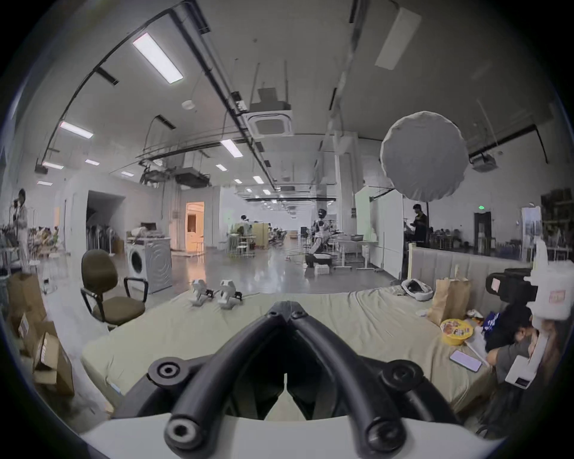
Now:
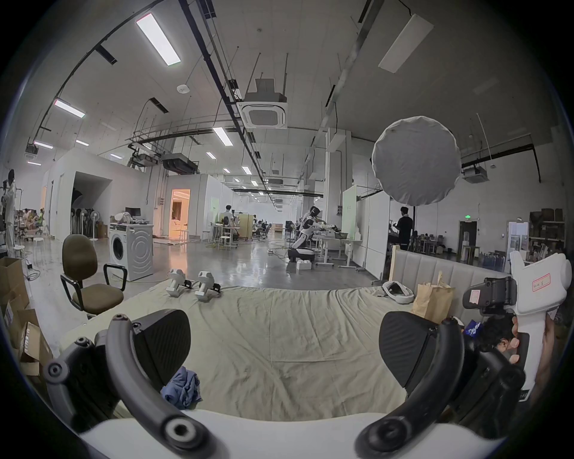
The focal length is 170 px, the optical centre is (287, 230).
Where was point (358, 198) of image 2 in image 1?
[371, 199]
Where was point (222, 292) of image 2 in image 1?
[244, 300]
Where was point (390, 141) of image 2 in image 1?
[396, 139]
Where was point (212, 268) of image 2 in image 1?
[231, 277]
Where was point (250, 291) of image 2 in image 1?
[271, 297]
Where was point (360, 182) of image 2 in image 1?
[372, 182]
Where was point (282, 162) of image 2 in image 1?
[292, 168]
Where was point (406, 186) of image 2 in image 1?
[417, 182]
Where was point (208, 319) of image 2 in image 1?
[232, 326]
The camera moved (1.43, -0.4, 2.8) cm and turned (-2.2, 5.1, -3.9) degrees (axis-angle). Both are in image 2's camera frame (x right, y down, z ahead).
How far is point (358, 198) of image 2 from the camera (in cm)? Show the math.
In image 1: (371, 199)
Lens distortion: too large to triangulate
Estimated depth ≈ 448.3 cm
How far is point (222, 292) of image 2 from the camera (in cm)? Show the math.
In image 1: (244, 300)
Lens distortion: too large to triangulate
Estimated depth ≈ 108.7 cm
